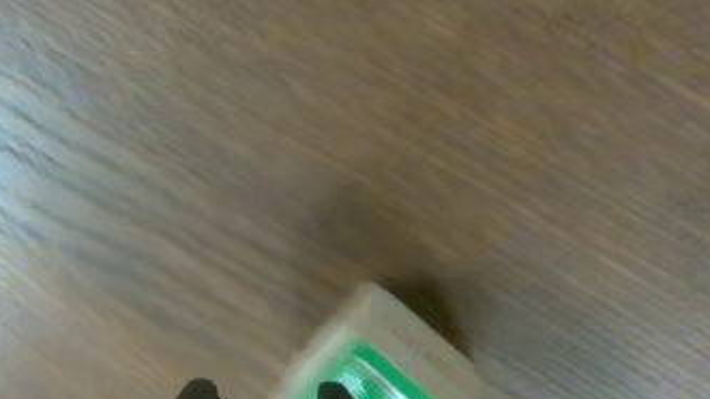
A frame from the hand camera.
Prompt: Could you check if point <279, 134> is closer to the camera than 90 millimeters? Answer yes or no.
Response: no

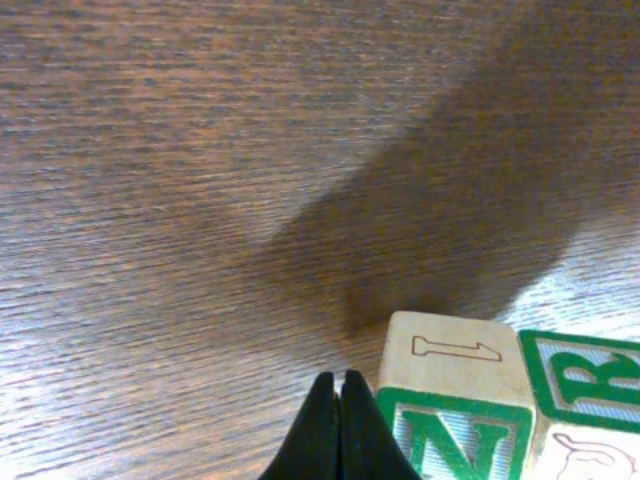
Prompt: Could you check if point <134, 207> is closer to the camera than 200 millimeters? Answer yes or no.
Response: yes

